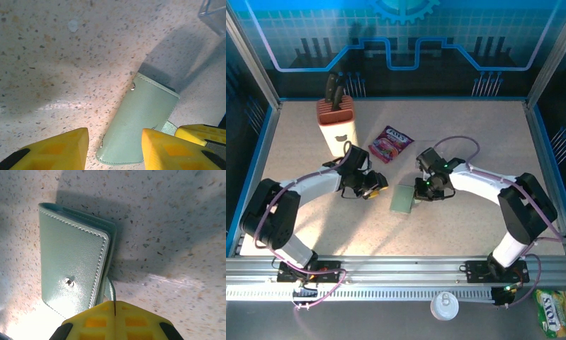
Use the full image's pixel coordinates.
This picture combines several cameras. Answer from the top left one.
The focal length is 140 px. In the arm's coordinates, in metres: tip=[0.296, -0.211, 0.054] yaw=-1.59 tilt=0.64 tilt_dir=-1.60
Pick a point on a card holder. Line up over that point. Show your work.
Card holder: pixel (141, 120)
Where the gripper would land: (85, 104)
Error right in the picture ~ 0.051 m
Error up in the picture ~ -0.028 m
Picture right, in the arm's axes = (cos(yaw), sin(yaw)) = (cos(-1.59), sin(-1.59)) = (-0.019, -1.000)
Picture up, in the arm's axes = (-sin(yaw), cos(yaw)) = (1.000, -0.019)
Move = error right * picture right + error up * picture up = 0.051 * (-0.019, -1.000) + (-0.028) * (1.000, -0.019) = (-0.029, -0.050) m
New position = tip + move = (0.296, -0.211) + (-0.029, -0.050) = (0.267, -0.261) m
Distance to move = sqrt((-0.029)**2 + (-0.050)**2) = 0.058 m
Lined up before moving (within 0.02 m)? 0.058 >= 0.02, so no
